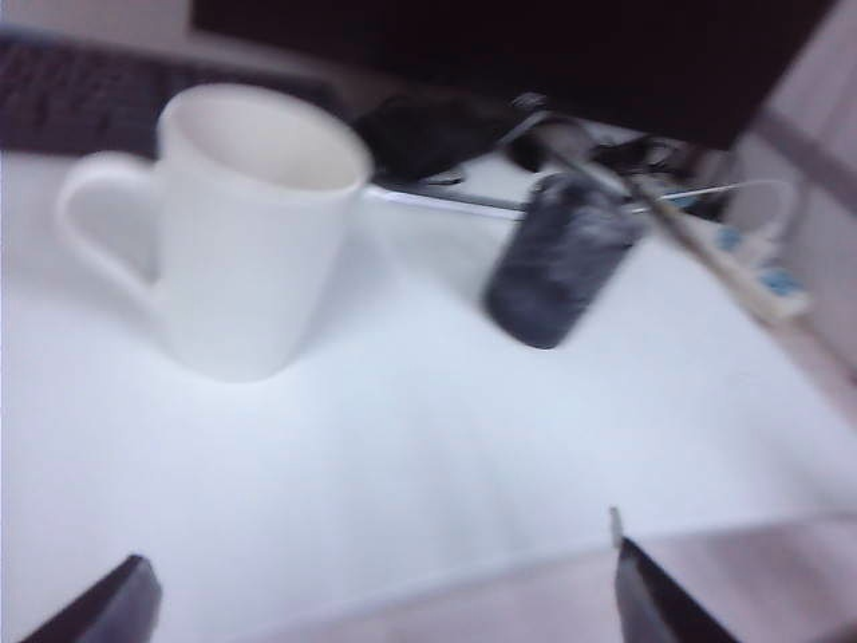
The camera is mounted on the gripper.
Rotate this picture by 180°. Which side is the black cup seen at (555,263) on relative to the white cup seen at (255,227), left or right?
Answer: left
If the gripper moved right, as seen from its wrist camera, would that carry it toward the black cup seen at (555,263)?
Answer: yes
With x increasing rightward, is the step dx from the image centre to the white cup seen at (255,227) positive?
Answer: no
